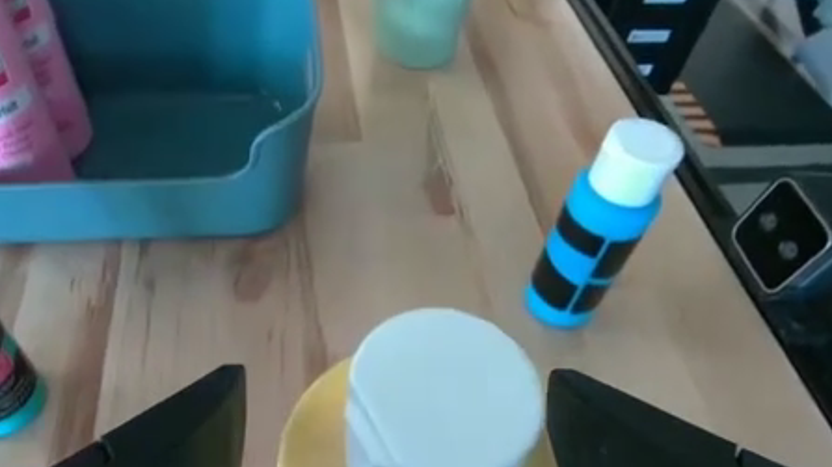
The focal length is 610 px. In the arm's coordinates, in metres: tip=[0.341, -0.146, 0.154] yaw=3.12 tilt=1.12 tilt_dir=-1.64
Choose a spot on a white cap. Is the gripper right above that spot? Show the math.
White cap: at (436, 413)
Spot straight below the gripper: (398, 405)
Gap right in the picture: about 0.000 m
Gap up in the picture: about -0.019 m
Picture right, in the arm's axes = (cos(yaw), sin(yaw)) = (cos(3.12), sin(3.12)) = (-1.000, 0.022)
Picture up, in the arm's axes = (-sin(yaw), cos(yaw)) = (-0.022, -1.000)
Move = gap right * picture right + gap up * picture up = 0.000 * (-1.000, 0.022) + (-0.019) * (-0.022, -1.000) = (0.000, 0.019) m
Target = tip + move = (0.341, -0.146) + (0.000, 0.019) = (0.341, -0.127) m
Length of the move = sqrt(0.000^2 + 0.019^2) = 0.019 m
Lined up (within 0.02 m)? 0.019 < 0.02, so yes
